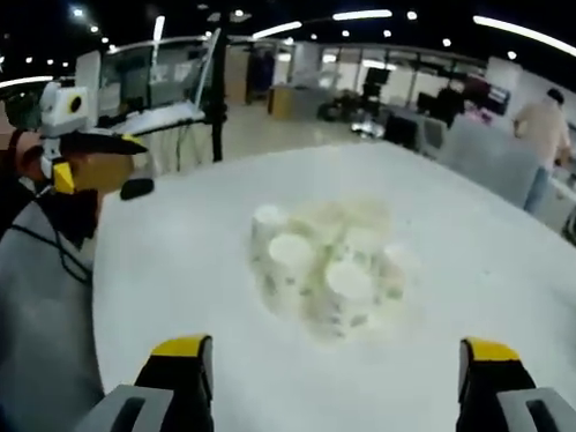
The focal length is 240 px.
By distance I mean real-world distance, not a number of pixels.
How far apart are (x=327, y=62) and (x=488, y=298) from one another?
5.80 metres

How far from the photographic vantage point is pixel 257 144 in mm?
3554

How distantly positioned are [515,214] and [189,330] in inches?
38.76

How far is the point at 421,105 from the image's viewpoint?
392.2 cm

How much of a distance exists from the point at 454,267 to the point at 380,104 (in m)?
4.94

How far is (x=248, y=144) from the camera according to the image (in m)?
3.54

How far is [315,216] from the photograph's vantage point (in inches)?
12.91

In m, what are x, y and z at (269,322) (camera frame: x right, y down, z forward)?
(-0.026, 0.126, 0.273)

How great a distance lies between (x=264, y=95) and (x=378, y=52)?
2.74m

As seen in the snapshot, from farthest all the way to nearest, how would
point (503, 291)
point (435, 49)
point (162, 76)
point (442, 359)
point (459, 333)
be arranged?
point (162, 76), point (435, 49), point (503, 291), point (459, 333), point (442, 359)

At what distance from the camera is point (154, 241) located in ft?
1.28

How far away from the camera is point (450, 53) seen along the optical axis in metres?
3.48

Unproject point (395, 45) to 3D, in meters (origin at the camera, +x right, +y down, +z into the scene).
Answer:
(2.107, -3.821, 4.049)

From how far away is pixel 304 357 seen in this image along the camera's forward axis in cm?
23.4

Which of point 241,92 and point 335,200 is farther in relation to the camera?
point 241,92

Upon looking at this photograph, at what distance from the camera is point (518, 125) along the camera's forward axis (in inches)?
51.16

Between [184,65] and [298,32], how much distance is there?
2666 millimetres

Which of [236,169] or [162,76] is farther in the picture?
[162,76]

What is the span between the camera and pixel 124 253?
14.09 inches

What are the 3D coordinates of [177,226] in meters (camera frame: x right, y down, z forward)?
(-0.211, 0.017, 0.430)

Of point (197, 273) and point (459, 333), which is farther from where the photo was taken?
point (197, 273)

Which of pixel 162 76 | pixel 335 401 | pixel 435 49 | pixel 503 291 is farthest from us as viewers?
pixel 162 76

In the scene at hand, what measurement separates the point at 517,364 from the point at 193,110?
0.76 meters
